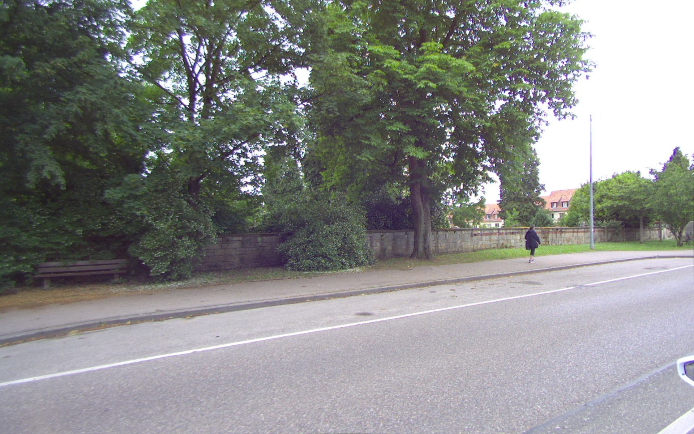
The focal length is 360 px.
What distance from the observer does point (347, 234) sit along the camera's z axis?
13045mm

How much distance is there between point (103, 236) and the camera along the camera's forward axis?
37.8ft

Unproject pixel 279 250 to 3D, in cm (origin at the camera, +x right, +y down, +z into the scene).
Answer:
(-269, 115, 1372)

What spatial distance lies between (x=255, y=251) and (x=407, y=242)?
7834 millimetres

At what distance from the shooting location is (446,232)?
1969 centimetres

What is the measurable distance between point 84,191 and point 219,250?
181 inches

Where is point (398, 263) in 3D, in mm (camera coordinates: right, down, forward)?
(1870, 1634, 13663)

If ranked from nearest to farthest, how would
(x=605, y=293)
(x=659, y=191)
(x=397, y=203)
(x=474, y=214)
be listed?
(x=605, y=293), (x=397, y=203), (x=659, y=191), (x=474, y=214)

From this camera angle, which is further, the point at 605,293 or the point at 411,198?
the point at 411,198

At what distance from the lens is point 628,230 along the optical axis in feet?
116

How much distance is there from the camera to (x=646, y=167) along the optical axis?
1016 inches

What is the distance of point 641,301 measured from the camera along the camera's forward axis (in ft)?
23.0

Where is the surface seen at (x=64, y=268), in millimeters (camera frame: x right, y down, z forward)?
(-8726, 1441, 10891)

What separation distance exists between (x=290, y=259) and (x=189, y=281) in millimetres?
3823

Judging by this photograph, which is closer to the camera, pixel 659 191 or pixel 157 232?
pixel 157 232

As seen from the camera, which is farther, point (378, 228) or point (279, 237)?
point (378, 228)

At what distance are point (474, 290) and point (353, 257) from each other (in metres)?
5.72

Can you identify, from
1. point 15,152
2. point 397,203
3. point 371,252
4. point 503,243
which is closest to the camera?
point 15,152

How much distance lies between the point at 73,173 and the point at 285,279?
6292 millimetres

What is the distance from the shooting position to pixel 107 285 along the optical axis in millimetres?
9271

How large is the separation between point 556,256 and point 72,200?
62.0 feet

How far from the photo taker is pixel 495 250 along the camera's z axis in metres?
18.7

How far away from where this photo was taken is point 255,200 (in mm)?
17324
